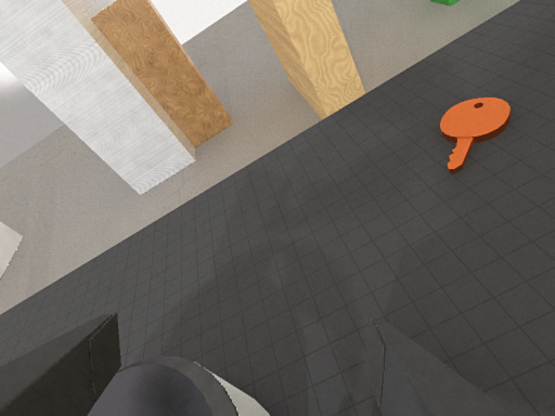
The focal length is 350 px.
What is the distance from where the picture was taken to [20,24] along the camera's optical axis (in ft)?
4.182

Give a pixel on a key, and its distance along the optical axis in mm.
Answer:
(473,126), 152 mm

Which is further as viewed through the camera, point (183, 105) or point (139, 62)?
point (183, 105)

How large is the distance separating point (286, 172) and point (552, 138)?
0.121 meters

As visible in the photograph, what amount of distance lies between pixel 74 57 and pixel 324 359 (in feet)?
5.318

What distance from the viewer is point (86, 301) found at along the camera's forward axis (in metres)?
0.215

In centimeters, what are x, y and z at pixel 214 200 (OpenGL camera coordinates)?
(-4.0, 0.4, -22.2)

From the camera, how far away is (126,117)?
1547 millimetres

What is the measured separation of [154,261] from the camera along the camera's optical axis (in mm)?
208

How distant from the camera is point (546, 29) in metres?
0.177

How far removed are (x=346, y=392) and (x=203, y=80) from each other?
1.747m

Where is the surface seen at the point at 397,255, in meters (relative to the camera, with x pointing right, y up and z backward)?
(0.045, -0.018, -0.133)

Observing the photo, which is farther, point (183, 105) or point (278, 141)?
point (183, 105)

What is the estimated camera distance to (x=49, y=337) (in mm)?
209

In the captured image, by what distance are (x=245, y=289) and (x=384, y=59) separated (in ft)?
5.214

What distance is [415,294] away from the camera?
4.69 inches

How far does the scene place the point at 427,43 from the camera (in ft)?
4.678

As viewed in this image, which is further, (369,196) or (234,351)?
(369,196)
